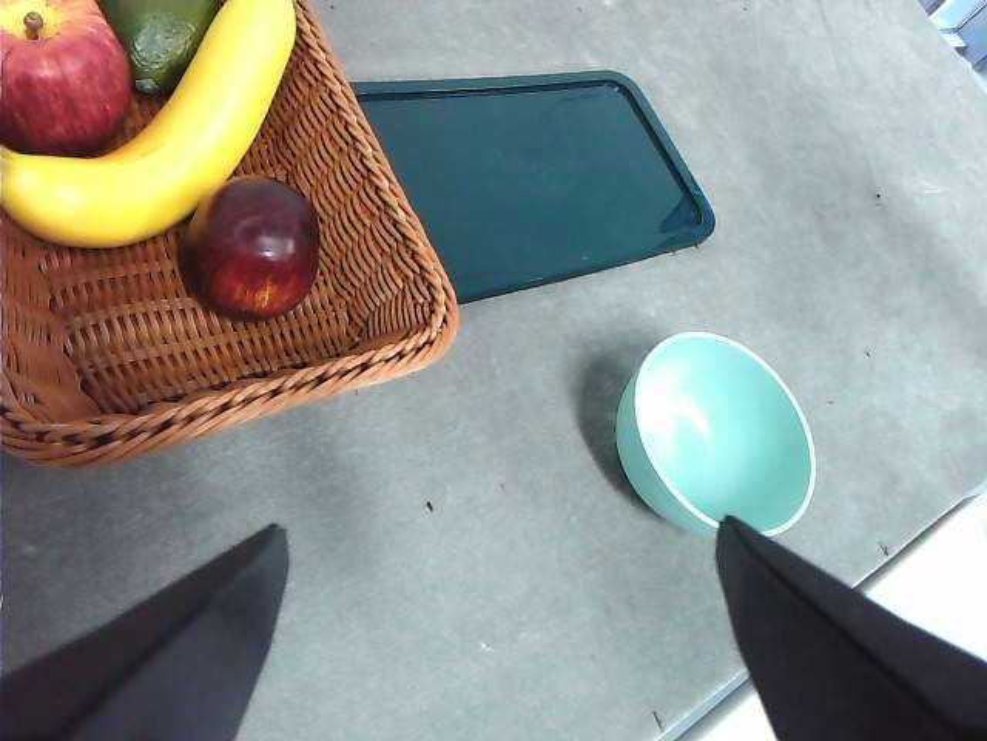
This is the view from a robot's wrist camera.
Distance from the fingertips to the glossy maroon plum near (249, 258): 0.23 metres.
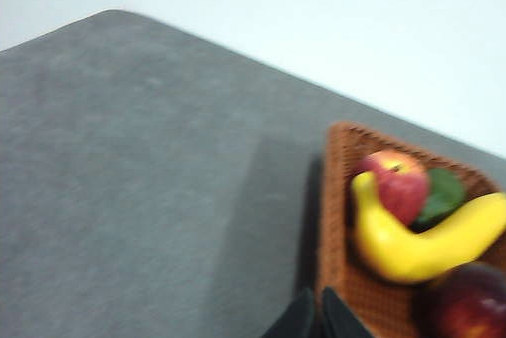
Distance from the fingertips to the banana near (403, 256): 0.22 metres.
